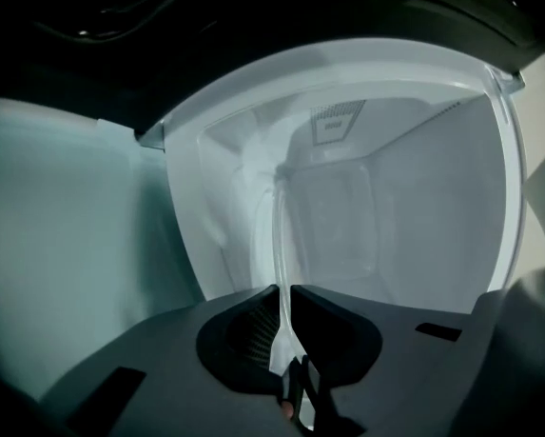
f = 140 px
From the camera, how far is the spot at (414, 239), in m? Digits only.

0.154

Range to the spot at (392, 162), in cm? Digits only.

17.0

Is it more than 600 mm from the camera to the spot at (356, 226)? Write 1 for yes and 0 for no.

0

